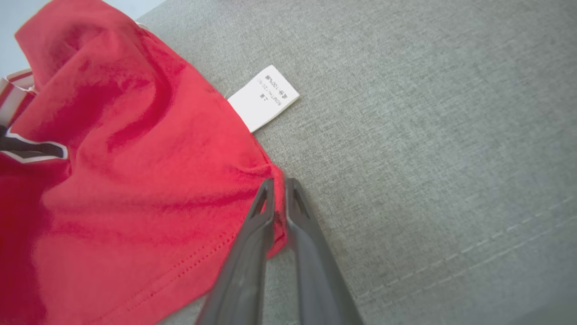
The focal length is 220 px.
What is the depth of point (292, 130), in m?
0.108
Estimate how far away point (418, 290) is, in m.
0.076
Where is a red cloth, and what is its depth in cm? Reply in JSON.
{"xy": [123, 215], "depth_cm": 12.1}
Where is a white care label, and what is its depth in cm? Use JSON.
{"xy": [267, 95], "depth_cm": 12.0}
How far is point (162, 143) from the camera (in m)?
0.127
